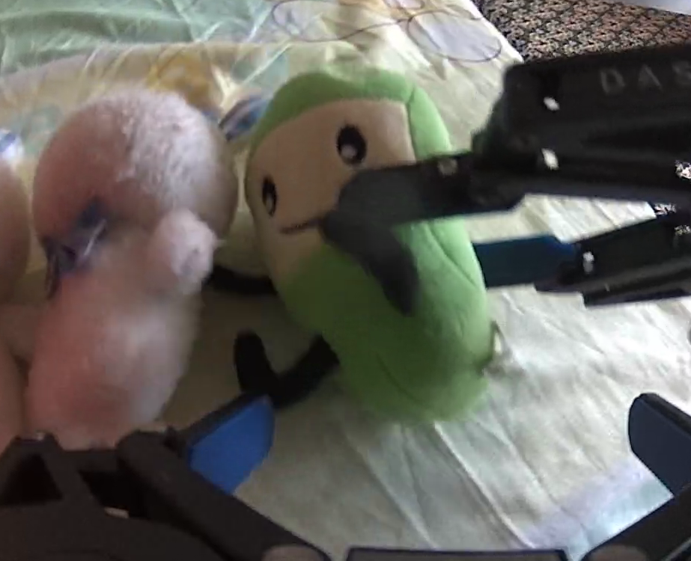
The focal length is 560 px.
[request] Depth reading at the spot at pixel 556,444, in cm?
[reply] 19.4
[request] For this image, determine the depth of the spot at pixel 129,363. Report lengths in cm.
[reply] 14.2
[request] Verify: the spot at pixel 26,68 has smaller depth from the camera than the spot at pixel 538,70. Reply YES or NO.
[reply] NO
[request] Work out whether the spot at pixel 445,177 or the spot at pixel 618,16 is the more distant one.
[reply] spot at pixel 618,16
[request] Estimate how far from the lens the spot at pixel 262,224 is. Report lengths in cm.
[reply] 17.6
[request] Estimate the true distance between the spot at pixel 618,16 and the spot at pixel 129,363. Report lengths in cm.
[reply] 84.1
